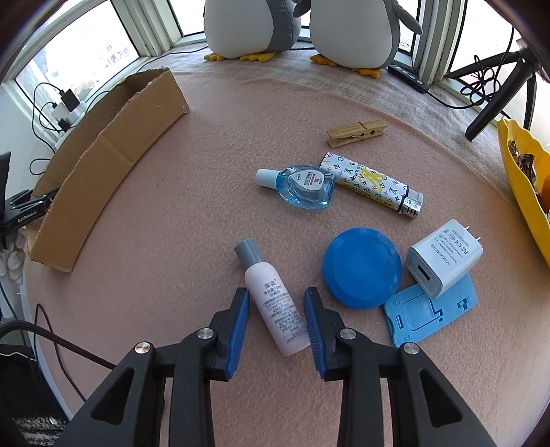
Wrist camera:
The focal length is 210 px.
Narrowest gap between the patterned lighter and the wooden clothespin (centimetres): 1.7 cm
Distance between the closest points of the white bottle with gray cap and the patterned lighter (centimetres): 7.1 cm
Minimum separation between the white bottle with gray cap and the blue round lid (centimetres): 2.2 cm
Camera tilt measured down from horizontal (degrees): 65 deg
